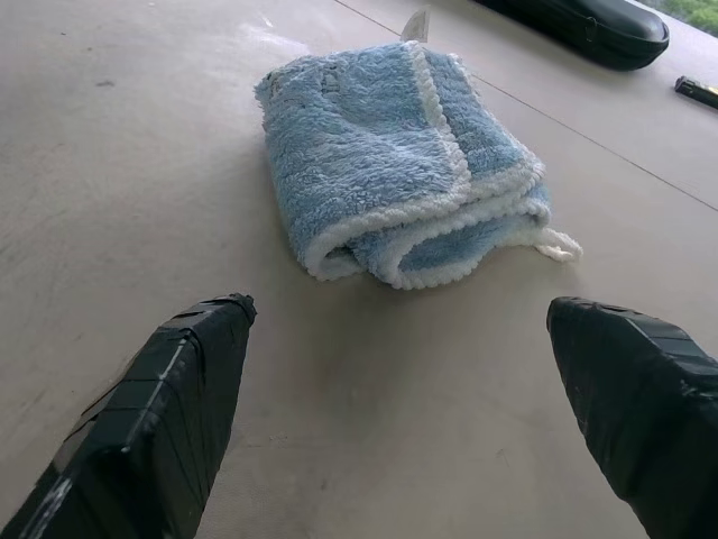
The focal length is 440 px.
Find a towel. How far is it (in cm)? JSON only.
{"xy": [402, 182], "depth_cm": 15.0}
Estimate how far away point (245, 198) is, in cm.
17.9
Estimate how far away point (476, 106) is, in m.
0.187
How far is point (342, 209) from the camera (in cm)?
14.5
